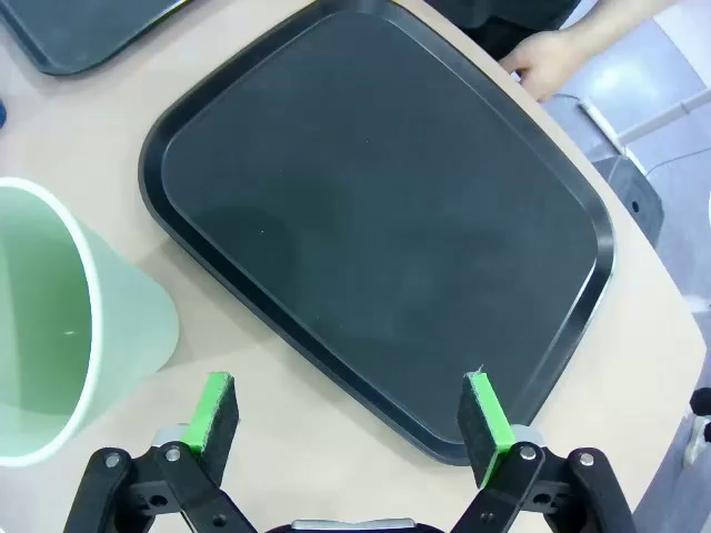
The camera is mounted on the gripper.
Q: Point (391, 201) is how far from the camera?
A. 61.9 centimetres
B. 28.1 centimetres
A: B
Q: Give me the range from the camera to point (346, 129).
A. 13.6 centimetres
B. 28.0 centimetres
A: B
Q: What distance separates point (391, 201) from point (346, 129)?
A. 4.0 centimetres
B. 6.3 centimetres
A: B
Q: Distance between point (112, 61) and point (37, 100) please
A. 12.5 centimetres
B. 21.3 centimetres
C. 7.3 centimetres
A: C
